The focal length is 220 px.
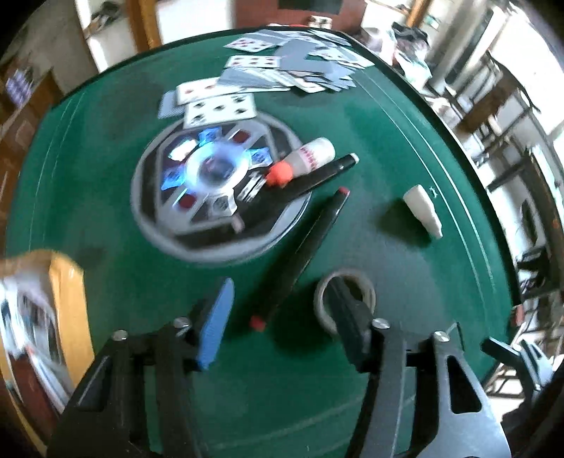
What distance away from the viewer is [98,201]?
18.4 centimetres

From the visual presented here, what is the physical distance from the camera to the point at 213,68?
0.28 m

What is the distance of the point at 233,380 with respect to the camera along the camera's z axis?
0.15 meters

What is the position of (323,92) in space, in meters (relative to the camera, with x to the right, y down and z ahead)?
(0.065, -0.208, 0.276)

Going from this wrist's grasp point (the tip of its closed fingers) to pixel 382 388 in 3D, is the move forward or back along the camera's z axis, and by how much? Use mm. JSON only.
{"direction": "back", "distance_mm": 85}

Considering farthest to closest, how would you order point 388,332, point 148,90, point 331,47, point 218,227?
point 331,47
point 148,90
point 218,227
point 388,332

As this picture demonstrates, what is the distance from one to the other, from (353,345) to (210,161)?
8.15 inches

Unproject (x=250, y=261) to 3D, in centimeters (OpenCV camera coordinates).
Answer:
(-2.5, 2.6, 18.3)

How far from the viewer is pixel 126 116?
22.9 cm

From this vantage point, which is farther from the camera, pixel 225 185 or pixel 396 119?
pixel 396 119

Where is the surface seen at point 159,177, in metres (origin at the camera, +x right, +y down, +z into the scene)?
(-0.127, -0.056, 0.200)

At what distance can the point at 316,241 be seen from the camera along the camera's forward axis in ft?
0.60

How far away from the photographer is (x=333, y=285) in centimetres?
11.2

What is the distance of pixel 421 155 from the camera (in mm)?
257

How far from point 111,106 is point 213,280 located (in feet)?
1.12

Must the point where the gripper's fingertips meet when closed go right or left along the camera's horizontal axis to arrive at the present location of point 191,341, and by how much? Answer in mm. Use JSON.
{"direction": "left", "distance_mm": 34}

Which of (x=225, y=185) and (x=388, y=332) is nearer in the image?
(x=388, y=332)

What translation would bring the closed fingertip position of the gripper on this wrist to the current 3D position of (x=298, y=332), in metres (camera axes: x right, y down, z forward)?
(0.015, 0.049, 0.037)

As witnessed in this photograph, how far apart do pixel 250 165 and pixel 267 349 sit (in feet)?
0.57

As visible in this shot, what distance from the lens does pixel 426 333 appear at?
17.5 centimetres

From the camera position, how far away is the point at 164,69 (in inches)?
10.85

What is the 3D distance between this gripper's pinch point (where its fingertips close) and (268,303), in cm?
3.8

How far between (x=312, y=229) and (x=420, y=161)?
208 mm

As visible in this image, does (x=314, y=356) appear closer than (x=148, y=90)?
Yes

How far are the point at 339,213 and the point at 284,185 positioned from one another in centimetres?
6.0

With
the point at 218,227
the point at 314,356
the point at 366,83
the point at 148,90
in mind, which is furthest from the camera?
the point at 366,83

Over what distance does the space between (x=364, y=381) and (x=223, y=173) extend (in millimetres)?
245
